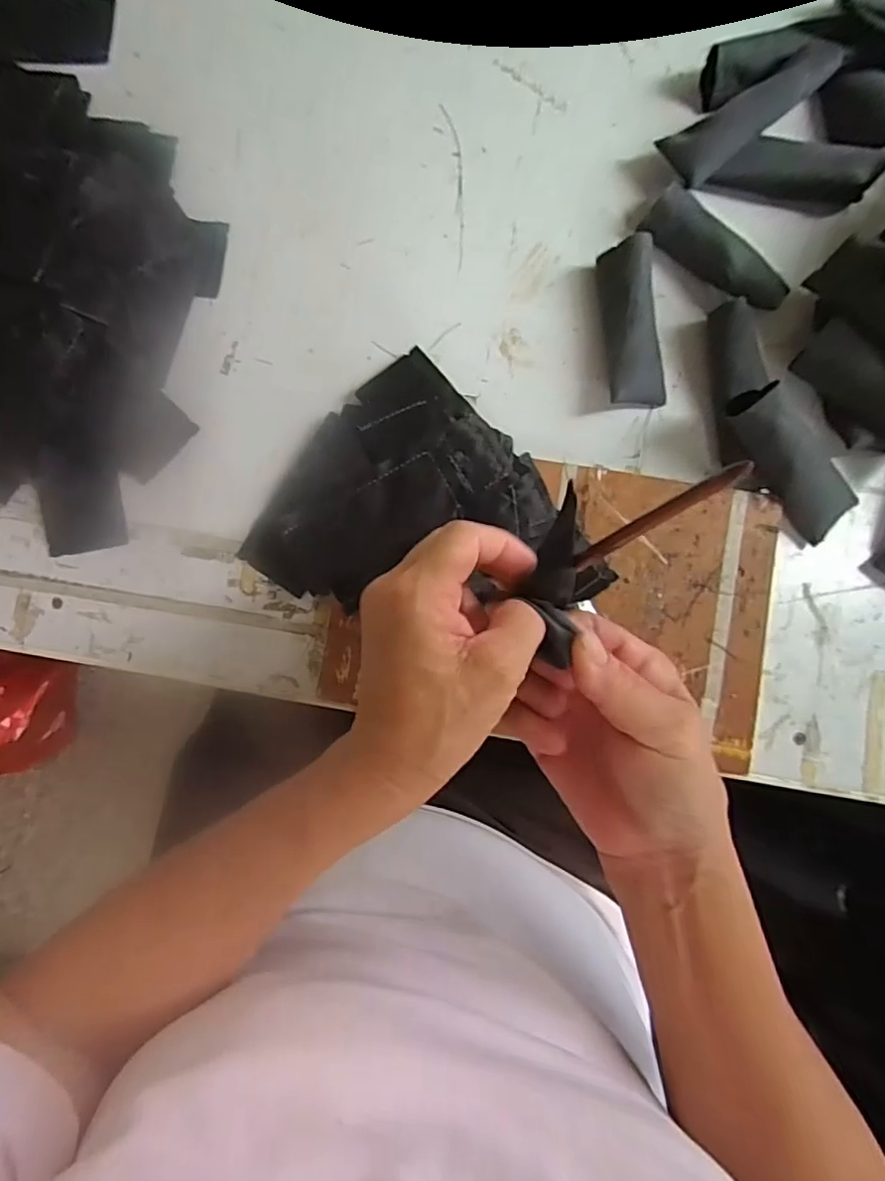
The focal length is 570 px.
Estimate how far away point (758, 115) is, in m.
0.355
